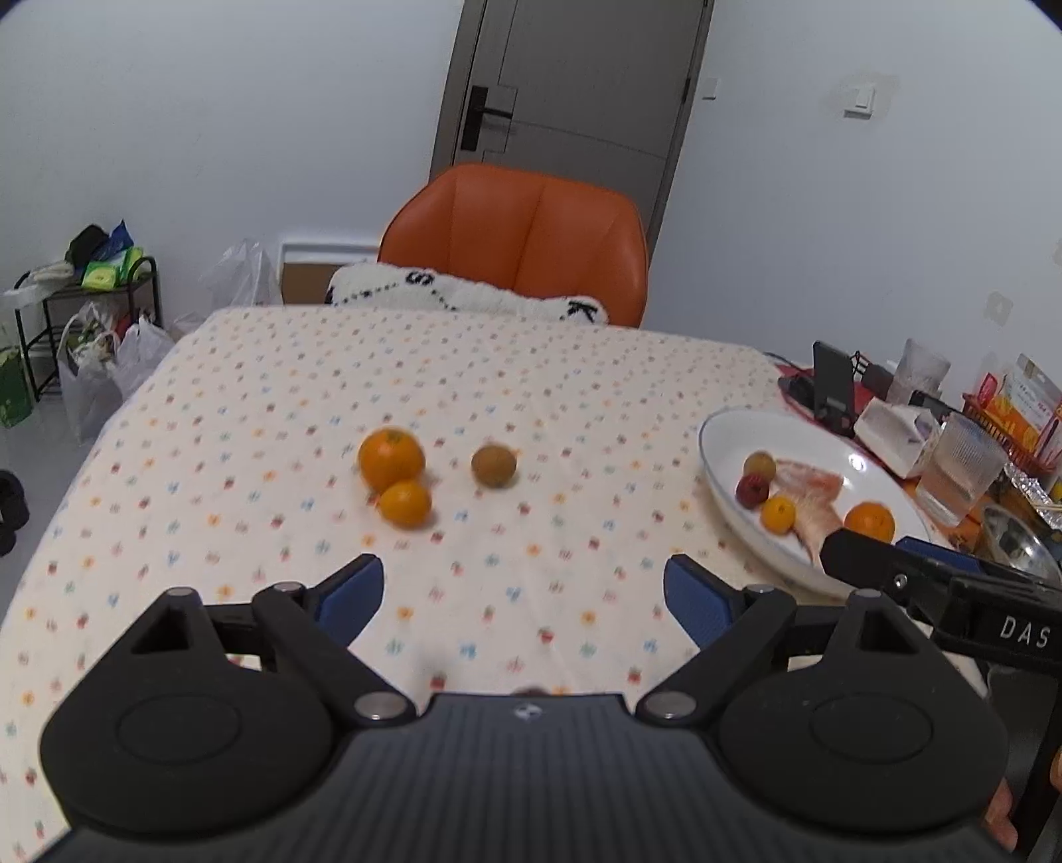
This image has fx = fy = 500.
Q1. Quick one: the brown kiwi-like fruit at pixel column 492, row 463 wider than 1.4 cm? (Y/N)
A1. Y

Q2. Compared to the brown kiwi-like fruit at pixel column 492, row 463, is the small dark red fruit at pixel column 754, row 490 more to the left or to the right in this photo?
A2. right

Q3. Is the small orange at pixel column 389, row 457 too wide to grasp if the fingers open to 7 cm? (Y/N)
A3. N

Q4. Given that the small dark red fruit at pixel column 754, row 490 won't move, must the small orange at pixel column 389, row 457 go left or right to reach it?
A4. right

